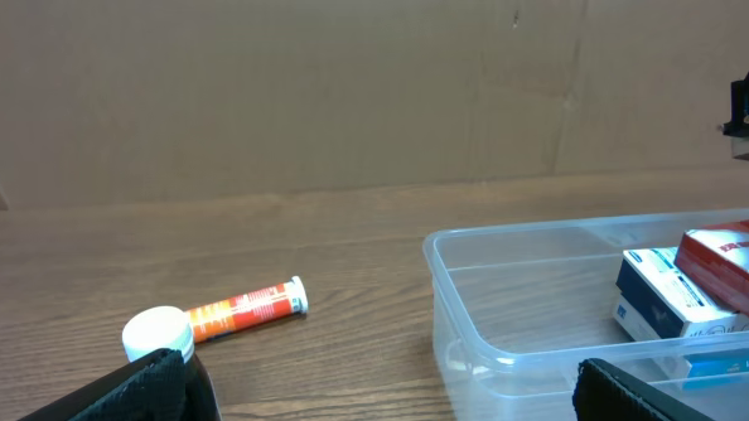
From the fingertips, the distance to the red box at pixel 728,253 comes to 28.9 cm.
The approach depth from the fingertips to the bottle at pixel 156,329 is about 8.4 cm.
The container at pixel 526,291 is positioned to the gripper's right.
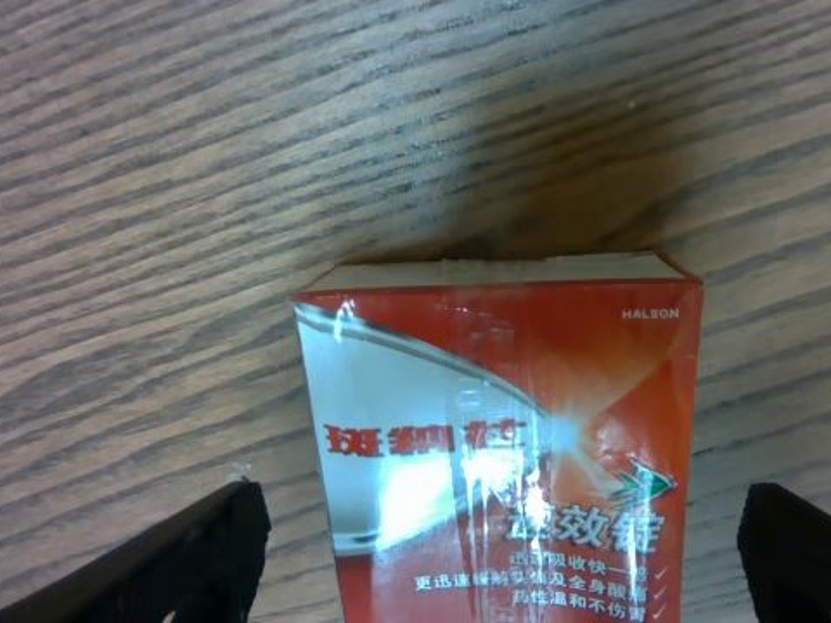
From the fingertips, the distance to the box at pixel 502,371 comes to 2.4 cm.
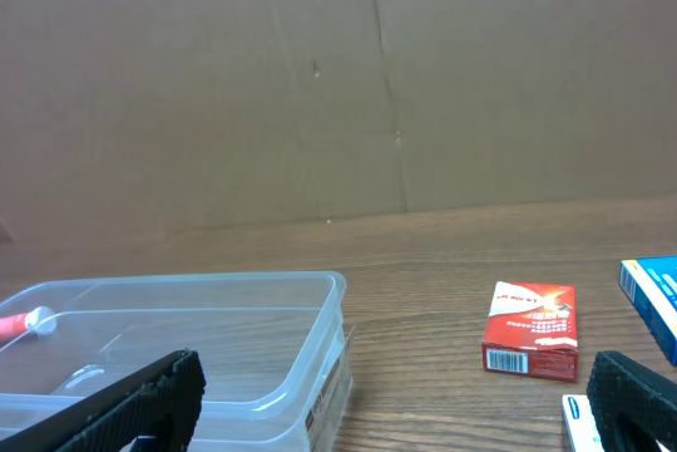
From the fingertips, the distance to the container at pixel 258,320 comes to 29.0 cm.
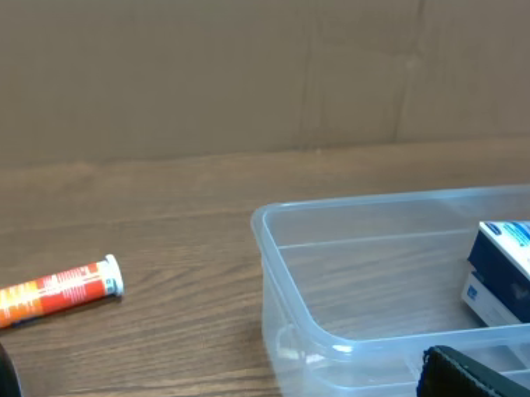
From the fingertips, the distance to the container at pixel 354,295 comes to 30.7 cm.
